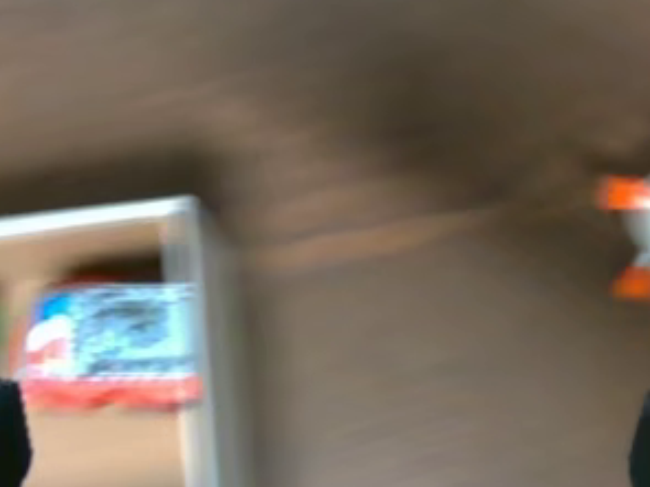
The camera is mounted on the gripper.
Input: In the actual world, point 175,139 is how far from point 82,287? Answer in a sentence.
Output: A straight line from point 175,139 to point 82,287 would be 11.2 cm long.
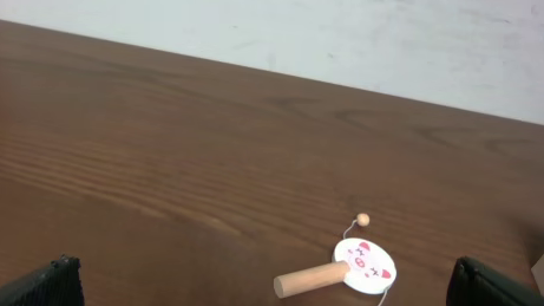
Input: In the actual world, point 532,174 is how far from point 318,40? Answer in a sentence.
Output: A straight line from point 532,174 to point 318,40 would be 33.0 cm long.
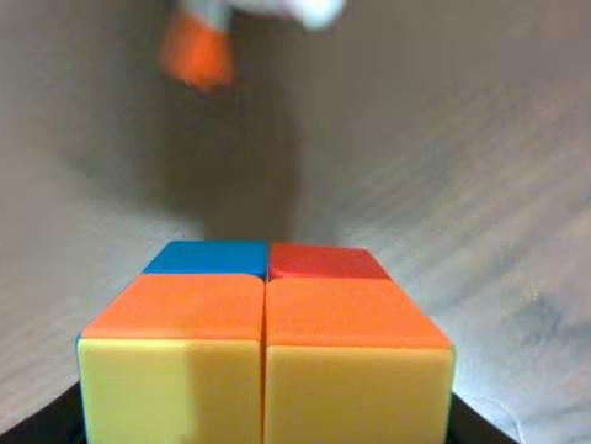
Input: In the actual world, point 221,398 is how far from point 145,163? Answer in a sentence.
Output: A straight line from point 221,398 to point 145,163 would be 9.9 cm long.
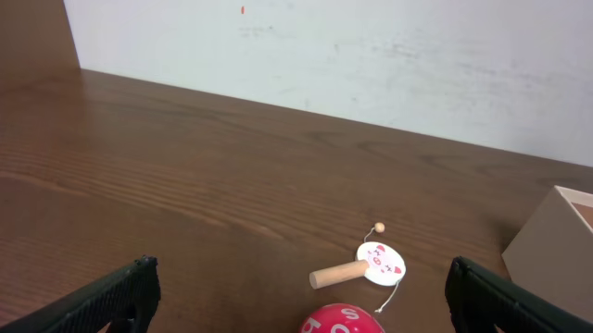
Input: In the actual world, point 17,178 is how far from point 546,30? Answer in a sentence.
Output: A straight line from point 17,178 to point 546,30 would be 75.7 cm long.
